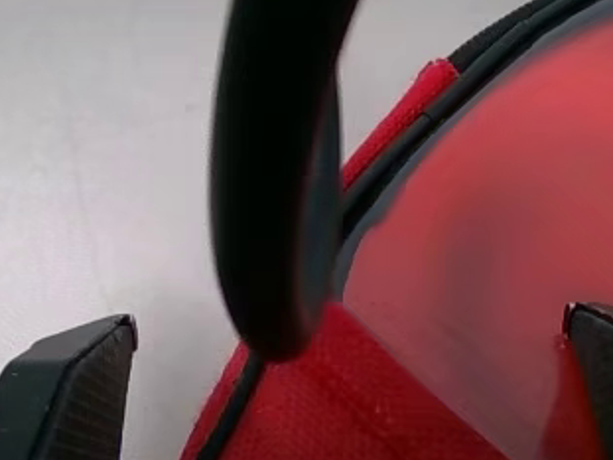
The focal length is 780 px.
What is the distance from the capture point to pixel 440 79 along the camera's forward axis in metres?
0.123

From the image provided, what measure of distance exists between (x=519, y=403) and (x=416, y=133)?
0.141 feet

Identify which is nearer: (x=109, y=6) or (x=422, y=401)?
(x=422, y=401)

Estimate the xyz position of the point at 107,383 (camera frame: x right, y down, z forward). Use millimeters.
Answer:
(-22, 17, 84)

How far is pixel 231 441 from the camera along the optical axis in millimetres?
100

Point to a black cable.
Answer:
(300, 54)

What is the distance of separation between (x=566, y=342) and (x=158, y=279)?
71 millimetres

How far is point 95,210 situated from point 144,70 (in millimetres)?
42

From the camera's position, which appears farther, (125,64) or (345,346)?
(125,64)

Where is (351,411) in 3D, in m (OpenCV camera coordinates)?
(0.006, 0.023, 0.098)

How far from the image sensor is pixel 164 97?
0.172 metres

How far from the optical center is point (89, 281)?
141 mm

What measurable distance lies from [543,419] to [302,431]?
3.1cm

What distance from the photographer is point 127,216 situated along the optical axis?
0.496 ft

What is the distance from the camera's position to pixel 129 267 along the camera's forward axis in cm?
14.3

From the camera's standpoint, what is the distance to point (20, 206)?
155 mm

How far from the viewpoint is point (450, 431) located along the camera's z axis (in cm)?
9.5
